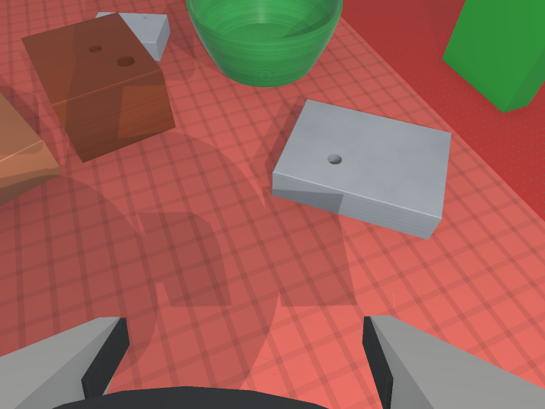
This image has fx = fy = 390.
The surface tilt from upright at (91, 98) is 0 deg.
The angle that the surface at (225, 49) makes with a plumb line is 15 deg.
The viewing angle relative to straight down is 37 deg.
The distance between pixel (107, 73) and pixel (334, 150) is 15.5 centimeters.
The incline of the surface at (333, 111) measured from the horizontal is 0 deg.
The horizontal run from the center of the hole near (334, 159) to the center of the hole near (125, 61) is 15.1 centimeters.
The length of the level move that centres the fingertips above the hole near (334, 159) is 14.1 centimeters.
